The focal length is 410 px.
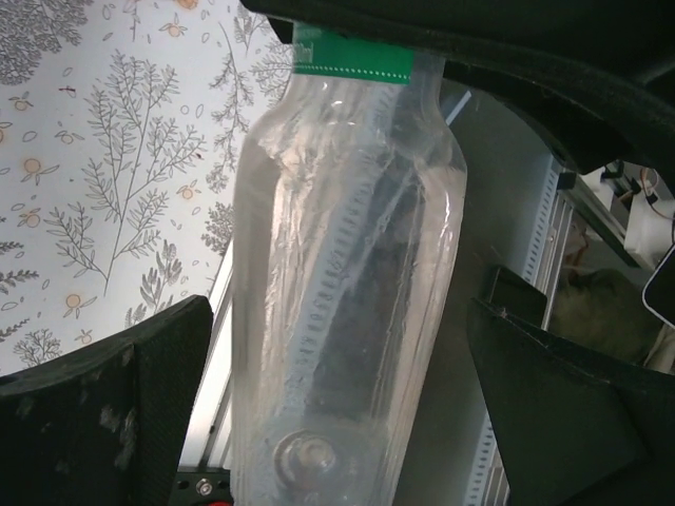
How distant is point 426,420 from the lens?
51.8 centimetres

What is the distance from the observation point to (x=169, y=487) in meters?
0.115

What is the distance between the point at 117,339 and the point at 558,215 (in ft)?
2.471

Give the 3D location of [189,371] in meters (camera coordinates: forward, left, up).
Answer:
(0.129, 0.045, -0.037)

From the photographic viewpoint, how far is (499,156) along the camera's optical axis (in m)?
0.576

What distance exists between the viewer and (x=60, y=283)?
26.7 centimetres

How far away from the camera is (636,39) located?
0.254 ft

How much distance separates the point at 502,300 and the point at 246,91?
446 millimetres

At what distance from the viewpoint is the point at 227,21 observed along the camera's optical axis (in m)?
0.324

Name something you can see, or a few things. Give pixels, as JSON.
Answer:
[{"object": "green bottle", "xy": [348, 264]}]

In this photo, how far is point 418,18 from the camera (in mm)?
81

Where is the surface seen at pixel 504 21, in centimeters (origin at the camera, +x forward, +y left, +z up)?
(7.9, -3.3, 4.5)

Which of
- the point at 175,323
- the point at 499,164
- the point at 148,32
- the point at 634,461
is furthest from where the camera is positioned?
the point at 499,164

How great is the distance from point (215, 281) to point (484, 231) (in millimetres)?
385

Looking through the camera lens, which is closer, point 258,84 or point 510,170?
point 258,84

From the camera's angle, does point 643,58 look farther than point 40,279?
No

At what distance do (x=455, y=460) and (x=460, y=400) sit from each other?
0.279ft

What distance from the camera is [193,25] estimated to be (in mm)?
308
